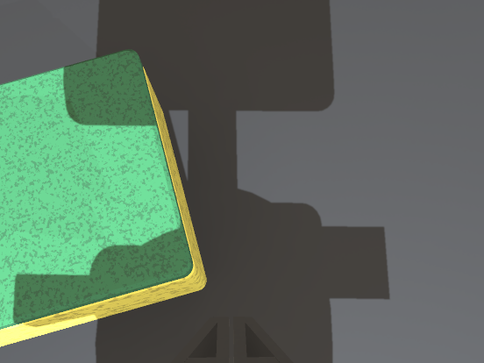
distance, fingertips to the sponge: 7 centimetres
